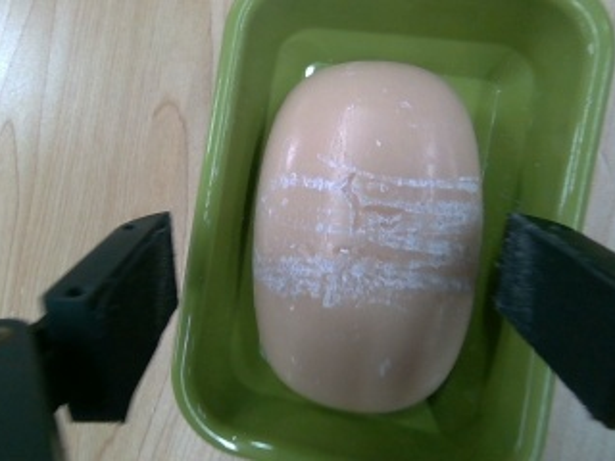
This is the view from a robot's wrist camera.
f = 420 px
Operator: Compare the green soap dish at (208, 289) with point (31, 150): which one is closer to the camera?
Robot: The green soap dish at (208, 289)
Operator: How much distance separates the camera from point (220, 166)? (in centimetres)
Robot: 10.5 centimetres
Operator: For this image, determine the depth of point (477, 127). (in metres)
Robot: 0.121 metres
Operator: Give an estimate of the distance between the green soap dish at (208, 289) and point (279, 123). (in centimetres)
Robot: 4.7 centimetres
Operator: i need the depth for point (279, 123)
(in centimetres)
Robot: 10.9 centimetres
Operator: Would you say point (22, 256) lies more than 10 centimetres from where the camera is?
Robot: Yes
